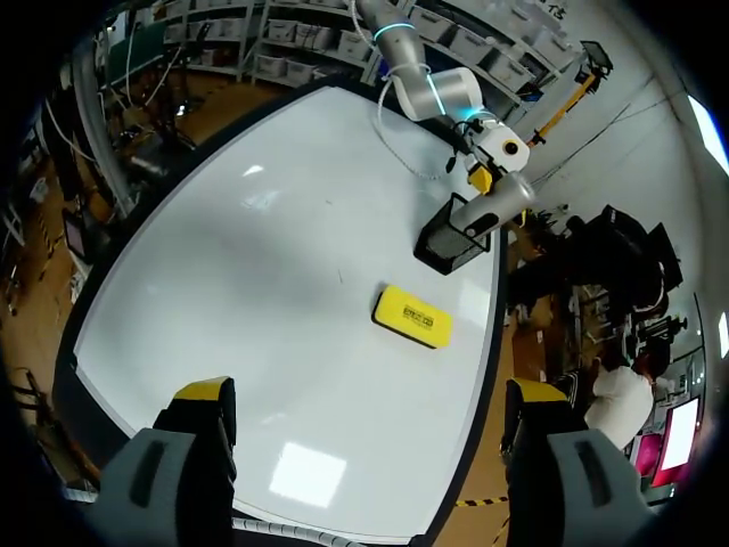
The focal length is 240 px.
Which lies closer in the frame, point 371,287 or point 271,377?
point 271,377

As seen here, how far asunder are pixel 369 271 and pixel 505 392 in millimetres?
1493

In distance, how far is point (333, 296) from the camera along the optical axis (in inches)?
12.06

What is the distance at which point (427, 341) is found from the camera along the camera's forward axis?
11.83 inches

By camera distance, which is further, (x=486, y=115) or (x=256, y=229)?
(x=486, y=115)

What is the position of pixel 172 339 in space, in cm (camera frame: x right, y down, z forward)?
(-23.7, 7.2, 20.9)

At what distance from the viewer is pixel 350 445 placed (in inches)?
9.39

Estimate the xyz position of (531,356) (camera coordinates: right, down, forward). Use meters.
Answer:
(1.044, 0.501, 1.246)

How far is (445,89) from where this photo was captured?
371 millimetres

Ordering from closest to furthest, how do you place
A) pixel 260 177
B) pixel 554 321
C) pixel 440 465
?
pixel 440 465 < pixel 260 177 < pixel 554 321

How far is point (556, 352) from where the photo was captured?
61.84 inches

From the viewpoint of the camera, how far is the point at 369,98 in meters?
0.567

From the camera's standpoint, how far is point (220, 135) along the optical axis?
344 millimetres

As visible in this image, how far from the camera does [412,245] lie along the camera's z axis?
38.7 cm

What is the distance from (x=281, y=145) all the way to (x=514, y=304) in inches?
71.60

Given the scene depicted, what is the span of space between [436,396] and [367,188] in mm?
353

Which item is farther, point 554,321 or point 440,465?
point 554,321

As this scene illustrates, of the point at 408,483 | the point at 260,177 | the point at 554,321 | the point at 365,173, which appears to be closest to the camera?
the point at 408,483

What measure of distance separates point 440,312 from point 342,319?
13.3cm

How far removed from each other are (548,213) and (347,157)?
9.196 ft

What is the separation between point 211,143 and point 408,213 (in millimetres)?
406

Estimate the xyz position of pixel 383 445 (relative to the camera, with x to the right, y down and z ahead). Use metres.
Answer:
(0.016, 0.209, 0.250)

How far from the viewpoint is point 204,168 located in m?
0.306
